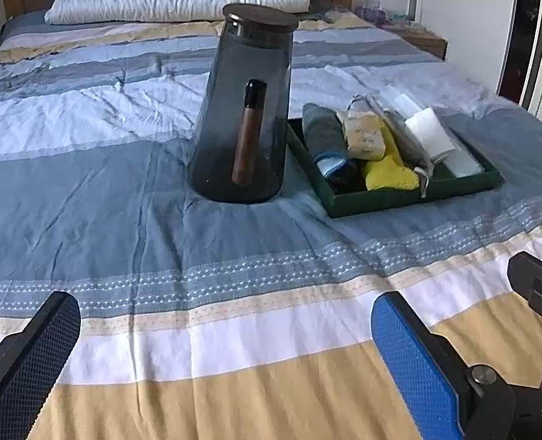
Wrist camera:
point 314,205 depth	0.47 m
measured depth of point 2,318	0.30 m
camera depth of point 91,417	0.25 m
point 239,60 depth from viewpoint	0.38 m
